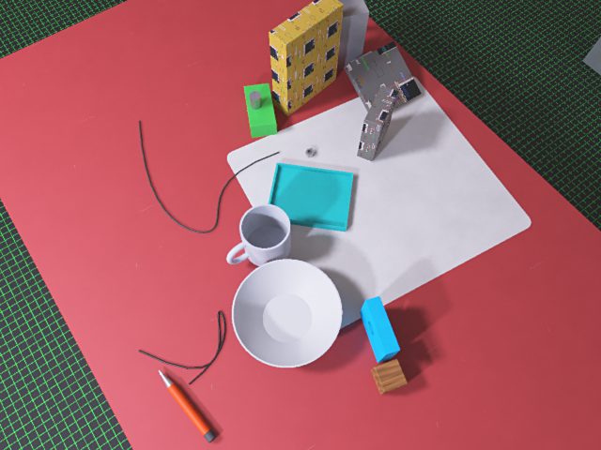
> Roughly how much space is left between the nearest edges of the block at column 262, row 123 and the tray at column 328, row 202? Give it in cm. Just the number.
7.1
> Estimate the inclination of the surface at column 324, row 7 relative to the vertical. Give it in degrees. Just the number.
90
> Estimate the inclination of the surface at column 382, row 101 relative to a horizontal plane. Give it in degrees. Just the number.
0
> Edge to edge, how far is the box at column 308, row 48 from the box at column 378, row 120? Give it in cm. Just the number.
13.1
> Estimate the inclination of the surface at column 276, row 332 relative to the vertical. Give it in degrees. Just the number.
90
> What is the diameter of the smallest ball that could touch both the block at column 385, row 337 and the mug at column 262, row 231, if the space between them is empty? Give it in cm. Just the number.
15.6
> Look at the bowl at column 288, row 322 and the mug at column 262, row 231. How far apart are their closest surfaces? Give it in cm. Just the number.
0.9
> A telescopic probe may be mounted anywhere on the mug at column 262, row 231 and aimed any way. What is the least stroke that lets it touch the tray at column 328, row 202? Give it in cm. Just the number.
0.7
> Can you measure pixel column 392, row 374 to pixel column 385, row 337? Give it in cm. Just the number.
6.3
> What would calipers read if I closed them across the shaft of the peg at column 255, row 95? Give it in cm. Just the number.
2.2
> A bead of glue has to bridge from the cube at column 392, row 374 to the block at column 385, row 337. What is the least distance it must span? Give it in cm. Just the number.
0.6
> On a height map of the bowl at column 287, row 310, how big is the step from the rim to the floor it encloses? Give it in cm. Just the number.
4.4
